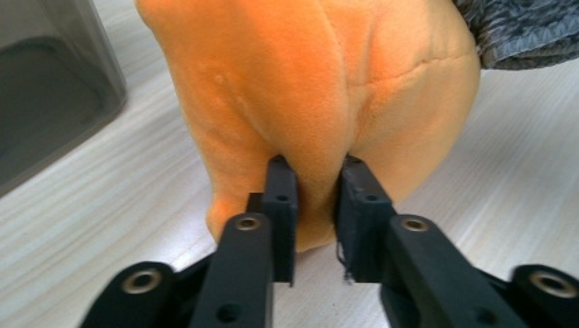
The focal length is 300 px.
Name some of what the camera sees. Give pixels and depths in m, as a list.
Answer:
- orange plush [307, 89]: 0.090 m

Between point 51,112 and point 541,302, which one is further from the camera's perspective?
point 51,112

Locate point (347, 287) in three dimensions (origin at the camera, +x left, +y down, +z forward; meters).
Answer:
(-0.028, 0.059, 0.140)

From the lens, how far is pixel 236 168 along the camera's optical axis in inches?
3.99

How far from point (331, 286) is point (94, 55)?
168 mm

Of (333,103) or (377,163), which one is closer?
(333,103)

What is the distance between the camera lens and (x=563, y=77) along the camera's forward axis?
23.1 cm

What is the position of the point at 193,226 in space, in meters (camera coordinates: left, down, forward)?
(0.049, 0.033, 0.153)

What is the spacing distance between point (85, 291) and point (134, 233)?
0.104 feet

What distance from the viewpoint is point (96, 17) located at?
0.148 m

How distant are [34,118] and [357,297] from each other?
0.704 feet

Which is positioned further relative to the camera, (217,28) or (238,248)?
(217,28)

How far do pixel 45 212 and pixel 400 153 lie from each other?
0.177 meters

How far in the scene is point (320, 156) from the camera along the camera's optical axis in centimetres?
8.5

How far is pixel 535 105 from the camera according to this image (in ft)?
0.698

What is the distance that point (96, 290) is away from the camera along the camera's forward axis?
0.442 feet

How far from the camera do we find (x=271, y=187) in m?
0.080

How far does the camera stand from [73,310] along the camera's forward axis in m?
0.130
